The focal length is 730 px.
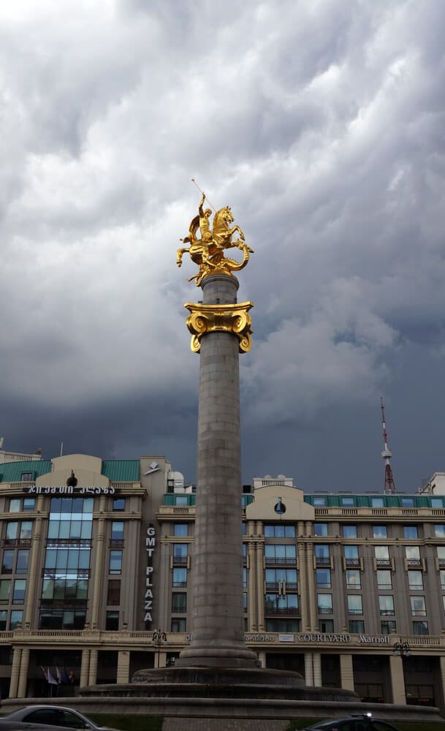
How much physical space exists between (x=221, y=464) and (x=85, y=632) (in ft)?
143

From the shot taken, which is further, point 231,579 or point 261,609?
point 261,609

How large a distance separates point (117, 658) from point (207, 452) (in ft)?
147

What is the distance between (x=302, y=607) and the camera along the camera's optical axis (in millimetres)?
79750

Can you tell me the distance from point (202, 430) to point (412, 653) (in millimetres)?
47147

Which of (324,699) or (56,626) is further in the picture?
(56,626)

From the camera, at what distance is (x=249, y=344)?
45562 mm

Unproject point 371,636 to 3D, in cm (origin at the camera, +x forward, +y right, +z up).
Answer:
(7706, 1579, -2868)

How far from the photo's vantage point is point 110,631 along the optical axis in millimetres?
77250

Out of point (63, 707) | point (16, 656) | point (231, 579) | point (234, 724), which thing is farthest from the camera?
point (16, 656)

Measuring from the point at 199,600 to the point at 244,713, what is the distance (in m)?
8.27

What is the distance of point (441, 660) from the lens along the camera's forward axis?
76125mm

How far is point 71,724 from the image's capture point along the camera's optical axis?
21312 millimetres

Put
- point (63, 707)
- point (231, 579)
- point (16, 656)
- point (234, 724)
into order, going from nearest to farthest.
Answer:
point (63, 707), point (234, 724), point (231, 579), point (16, 656)

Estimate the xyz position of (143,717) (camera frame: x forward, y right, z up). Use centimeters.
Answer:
(3116, -338, -1507)

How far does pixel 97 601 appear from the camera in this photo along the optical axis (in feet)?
259

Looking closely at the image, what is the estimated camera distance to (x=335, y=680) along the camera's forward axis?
255 feet

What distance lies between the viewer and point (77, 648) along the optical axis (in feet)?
247

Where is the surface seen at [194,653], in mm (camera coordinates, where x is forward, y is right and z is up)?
(37438, -1466, -14833)

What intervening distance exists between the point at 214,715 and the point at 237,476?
13.5 meters

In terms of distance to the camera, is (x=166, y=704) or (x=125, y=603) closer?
(x=166, y=704)

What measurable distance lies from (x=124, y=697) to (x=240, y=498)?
40.0 ft

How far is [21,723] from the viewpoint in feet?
67.2
